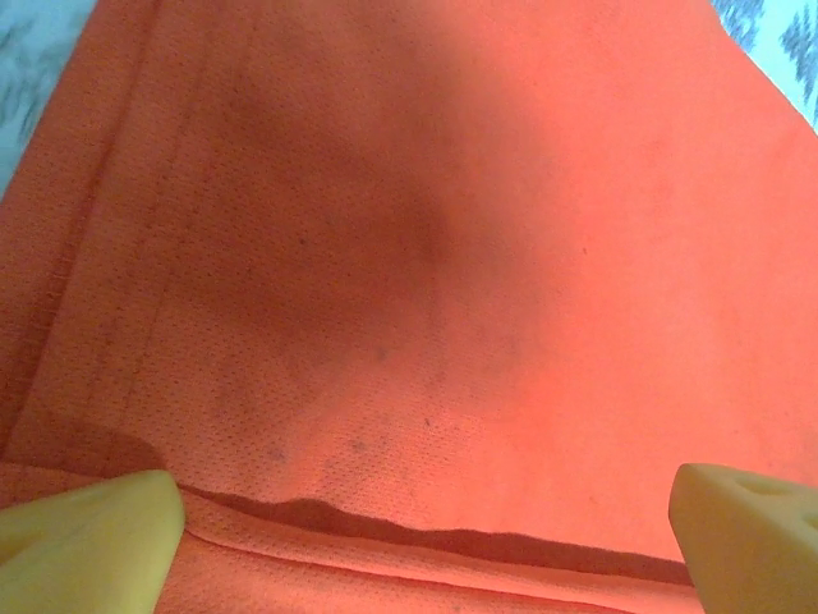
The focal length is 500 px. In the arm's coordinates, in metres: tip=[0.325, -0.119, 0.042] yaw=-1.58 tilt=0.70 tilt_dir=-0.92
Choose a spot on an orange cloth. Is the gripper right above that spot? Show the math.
Orange cloth: at (418, 275)
Going straight down, the gripper lands at: (364, 455)
Gap right in the picture ≈ 0.018 m
Gap up in the picture ≈ 0.040 m
Picture right, in the arm's axes = (cos(yaw), sin(yaw)) = (cos(-1.58), sin(-1.58)) = (-0.009, -1.000)
Picture up, in the arm's axes = (-sin(yaw), cos(yaw)) = (1.000, -0.009)
Move = gap right × picture right + gap up × picture up = 0.018 × (-0.009, -1.000) + 0.040 × (1.000, -0.009) = (0.040, -0.018) m
Goal = tip + move = (0.325, -0.119) + (0.040, -0.018) = (0.365, -0.137) m
Length of the move = √(0.040² + (-0.018)²) = 0.044 m
Lined up (within 0.02 m)? 0.044 ≥ 0.02, so no
